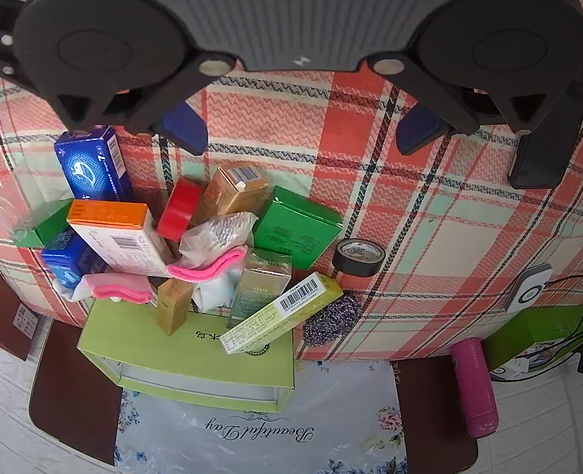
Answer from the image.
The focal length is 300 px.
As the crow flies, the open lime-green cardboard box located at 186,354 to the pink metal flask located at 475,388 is 47.9 cm.
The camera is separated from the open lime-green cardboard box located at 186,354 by 31.4 cm.
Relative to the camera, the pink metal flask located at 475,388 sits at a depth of 40.2 cm.
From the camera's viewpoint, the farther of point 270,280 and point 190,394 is point 190,394.
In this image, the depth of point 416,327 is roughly 38.9 cm.
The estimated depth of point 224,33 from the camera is 4.7 cm.
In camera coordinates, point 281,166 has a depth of 21.0 cm.
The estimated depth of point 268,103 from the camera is 17.3 cm.
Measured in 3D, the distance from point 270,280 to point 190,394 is 31.2 cm.
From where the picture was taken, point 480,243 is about 26.3 cm away.
